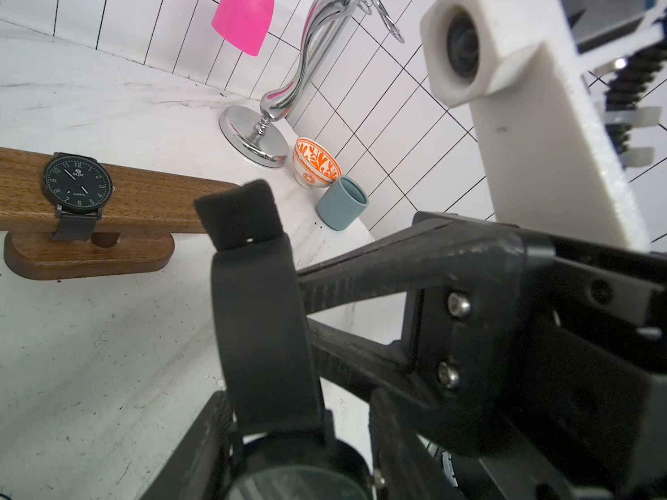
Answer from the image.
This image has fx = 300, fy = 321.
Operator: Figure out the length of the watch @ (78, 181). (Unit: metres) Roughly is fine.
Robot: roughly 0.06 metres
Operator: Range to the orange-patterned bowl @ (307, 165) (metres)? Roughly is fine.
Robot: roughly 0.56 metres
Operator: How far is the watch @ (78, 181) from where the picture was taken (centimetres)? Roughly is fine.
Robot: roughly 21 centimetres
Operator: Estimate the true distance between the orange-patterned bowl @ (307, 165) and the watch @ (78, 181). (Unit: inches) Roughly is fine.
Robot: roughly 16 inches
